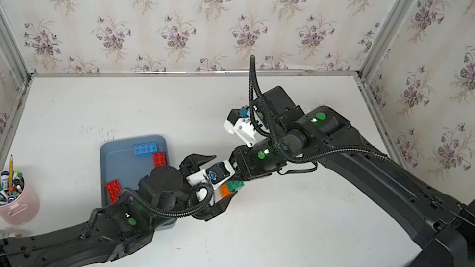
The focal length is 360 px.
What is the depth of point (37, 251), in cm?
47.2
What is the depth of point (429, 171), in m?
0.984
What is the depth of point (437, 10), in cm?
95.4
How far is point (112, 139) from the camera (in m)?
1.070
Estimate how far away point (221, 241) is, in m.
0.873
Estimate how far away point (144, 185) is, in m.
0.591
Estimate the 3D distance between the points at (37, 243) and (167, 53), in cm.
83.9
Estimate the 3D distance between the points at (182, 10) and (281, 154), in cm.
66.9
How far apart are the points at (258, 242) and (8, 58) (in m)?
0.949
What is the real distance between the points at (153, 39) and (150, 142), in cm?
35.9
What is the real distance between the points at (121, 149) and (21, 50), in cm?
50.4
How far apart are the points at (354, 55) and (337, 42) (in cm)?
9.3
